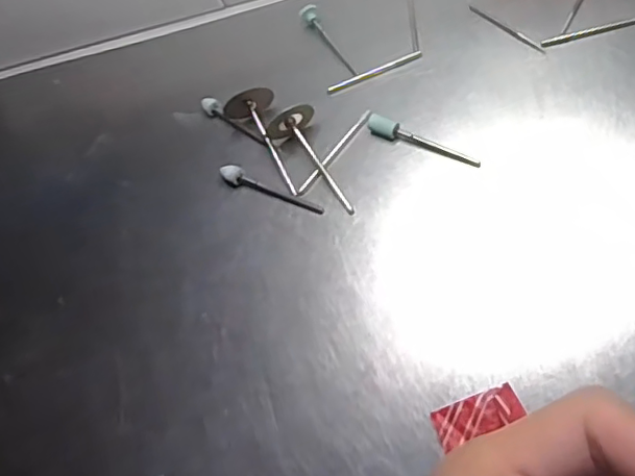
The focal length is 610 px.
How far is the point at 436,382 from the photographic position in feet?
0.669

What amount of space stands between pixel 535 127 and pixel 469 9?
0.070m

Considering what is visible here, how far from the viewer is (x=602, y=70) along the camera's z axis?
224 mm

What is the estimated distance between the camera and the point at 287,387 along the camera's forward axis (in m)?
0.221

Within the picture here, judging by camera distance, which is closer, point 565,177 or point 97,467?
point 565,177

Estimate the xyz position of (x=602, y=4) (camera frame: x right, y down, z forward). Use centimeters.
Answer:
(12.4, -10.2, 23.6)

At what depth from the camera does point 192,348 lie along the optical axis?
9.37 inches

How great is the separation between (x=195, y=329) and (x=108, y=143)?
9.9cm

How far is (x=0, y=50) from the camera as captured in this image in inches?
13.26

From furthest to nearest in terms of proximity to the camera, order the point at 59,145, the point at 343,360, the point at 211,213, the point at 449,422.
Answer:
the point at 59,145, the point at 211,213, the point at 343,360, the point at 449,422

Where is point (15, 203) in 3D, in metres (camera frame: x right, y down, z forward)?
(-0.118, -0.017, 0.290)

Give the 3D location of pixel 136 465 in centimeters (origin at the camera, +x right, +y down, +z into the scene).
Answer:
(-5.3, 7.1, 22.9)

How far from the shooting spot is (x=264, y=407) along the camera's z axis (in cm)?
22.1

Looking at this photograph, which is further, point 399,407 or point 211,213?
point 211,213

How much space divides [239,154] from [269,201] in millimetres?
27

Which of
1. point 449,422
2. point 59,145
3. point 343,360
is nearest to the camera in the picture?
point 449,422

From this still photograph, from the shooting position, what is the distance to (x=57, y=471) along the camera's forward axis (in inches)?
9.40

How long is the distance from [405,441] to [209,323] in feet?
0.270

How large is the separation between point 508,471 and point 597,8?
195 mm

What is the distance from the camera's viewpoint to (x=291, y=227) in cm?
24.2

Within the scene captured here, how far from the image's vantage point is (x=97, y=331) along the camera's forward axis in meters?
0.254

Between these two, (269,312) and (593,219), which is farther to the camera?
(269,312)

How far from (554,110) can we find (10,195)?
227 mm
